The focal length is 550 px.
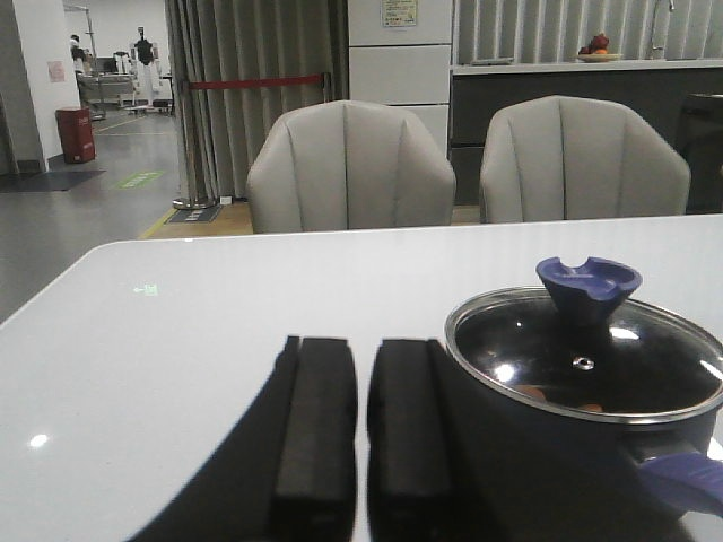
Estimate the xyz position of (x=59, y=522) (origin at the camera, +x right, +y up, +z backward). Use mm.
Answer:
(-185, -169, -340)

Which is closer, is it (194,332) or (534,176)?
(194,332)

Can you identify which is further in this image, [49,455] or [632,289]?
[49,455]

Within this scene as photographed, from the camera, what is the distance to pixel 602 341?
1.108 ft

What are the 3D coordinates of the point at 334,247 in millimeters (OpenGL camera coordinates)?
(-41, -3, -813)

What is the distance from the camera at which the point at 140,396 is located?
18.28 inches

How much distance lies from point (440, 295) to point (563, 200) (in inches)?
32.79

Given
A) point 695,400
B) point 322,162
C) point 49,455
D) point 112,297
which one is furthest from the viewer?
point 322,162

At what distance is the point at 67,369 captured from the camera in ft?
1.67

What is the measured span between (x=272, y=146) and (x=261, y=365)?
33.02 inches

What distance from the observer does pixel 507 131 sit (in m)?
1.30

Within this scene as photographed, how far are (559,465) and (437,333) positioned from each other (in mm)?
490

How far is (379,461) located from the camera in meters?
0.08

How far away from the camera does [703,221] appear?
2.912 ft

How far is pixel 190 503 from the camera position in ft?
0.21

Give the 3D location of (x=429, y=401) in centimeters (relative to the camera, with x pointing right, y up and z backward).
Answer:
(1.1, -2.6, -9.2)

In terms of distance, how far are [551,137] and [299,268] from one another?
2.825 ft

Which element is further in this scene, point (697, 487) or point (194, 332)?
point (194, 332)

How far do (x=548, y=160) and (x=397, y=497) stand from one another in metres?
1.36

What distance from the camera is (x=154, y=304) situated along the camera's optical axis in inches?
25.19

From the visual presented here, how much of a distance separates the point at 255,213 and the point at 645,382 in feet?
3.33

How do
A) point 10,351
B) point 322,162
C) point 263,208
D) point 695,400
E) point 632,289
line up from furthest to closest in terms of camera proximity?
point 322,162 > point 263,208 > point 10,351 > point 632,289 > point 695,400

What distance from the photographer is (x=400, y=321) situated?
58.6cm
